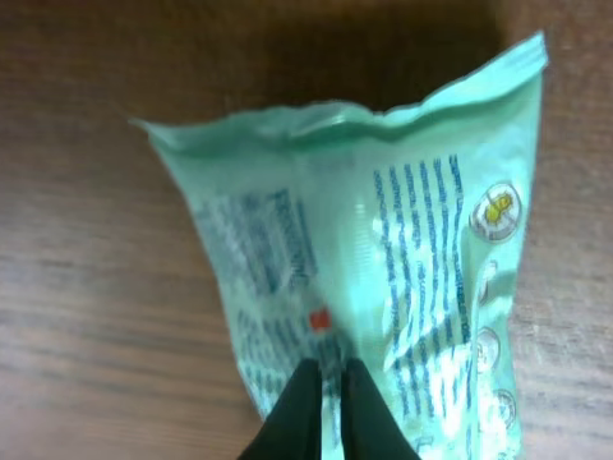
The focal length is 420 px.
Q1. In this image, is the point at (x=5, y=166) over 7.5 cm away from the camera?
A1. Yes

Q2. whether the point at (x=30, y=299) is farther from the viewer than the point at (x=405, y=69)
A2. Yes

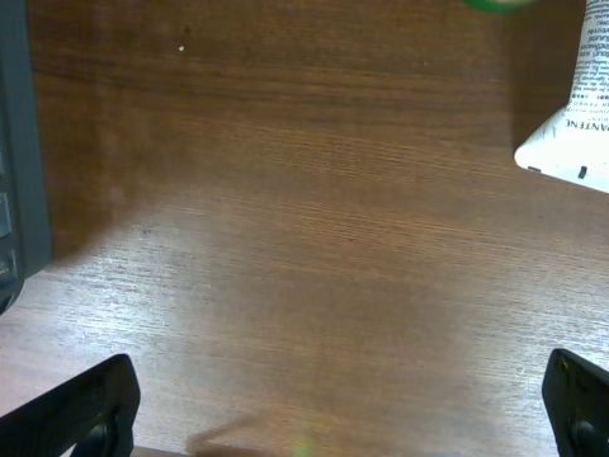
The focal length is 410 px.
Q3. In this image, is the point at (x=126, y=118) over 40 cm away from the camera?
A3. No

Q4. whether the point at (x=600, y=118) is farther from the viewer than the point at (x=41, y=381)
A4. No

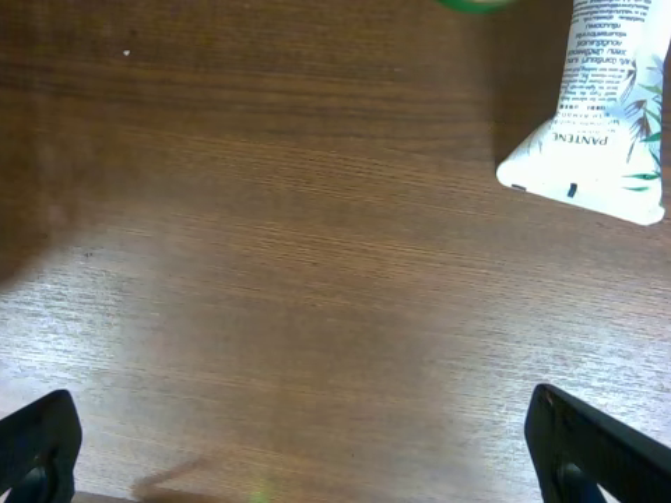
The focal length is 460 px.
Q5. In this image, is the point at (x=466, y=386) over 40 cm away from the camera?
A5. No

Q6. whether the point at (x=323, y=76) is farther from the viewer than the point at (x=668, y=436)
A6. No

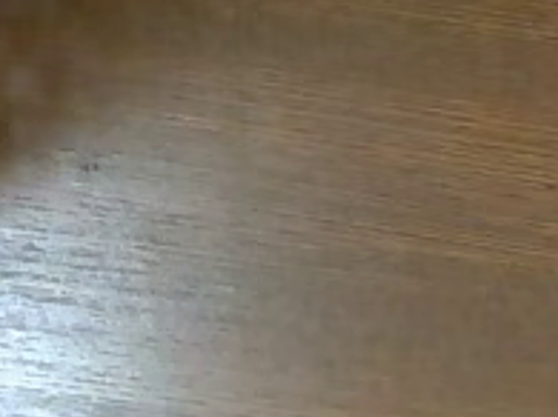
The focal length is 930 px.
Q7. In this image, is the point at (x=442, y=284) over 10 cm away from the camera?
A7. Yes

